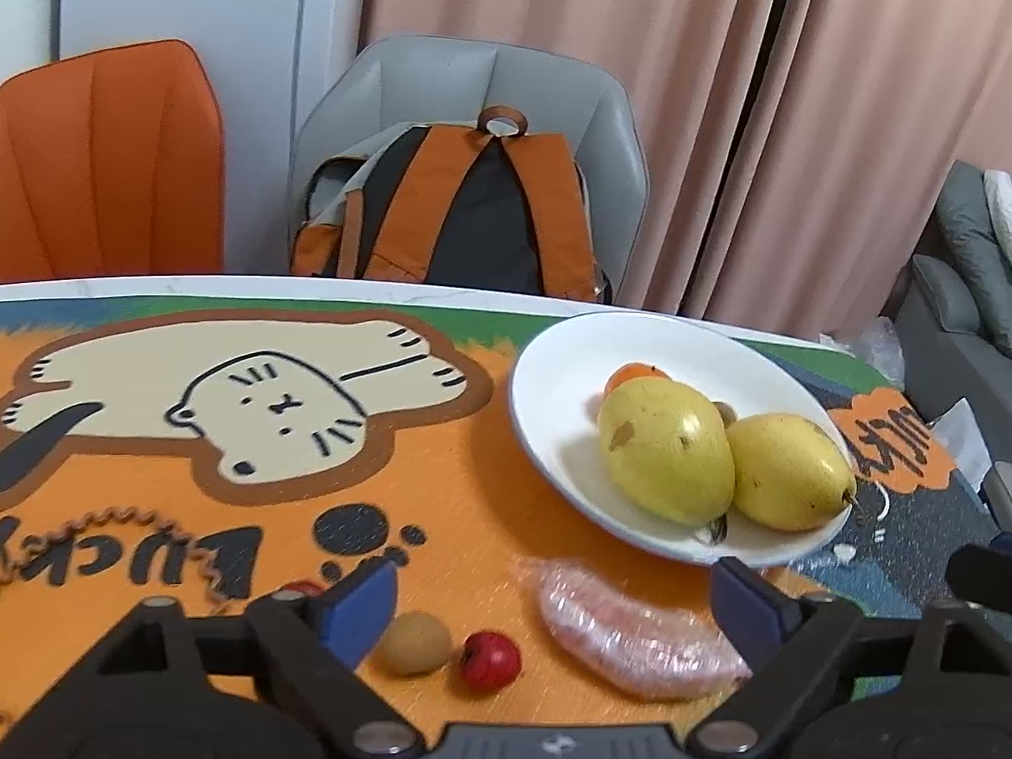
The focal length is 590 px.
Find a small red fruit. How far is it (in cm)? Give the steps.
Pixel: (489, 658)
Edges: (459, 662), (522, 662)
Span in the image = 522 - 459 = 63 px
True span: about 2.4 cm
Depth = focal length * true span / span in the image = 590 * 2.4 / 63 = 22.5 cm
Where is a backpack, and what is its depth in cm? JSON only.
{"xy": [468, 208], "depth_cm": 63.8}
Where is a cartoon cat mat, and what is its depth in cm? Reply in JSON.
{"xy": [207, 405], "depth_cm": 30.2}
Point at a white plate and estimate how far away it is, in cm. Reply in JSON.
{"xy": [562, 374], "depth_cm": 34.5}
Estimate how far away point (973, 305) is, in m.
1.608
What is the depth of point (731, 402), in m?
0.385
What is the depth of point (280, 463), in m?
0.284
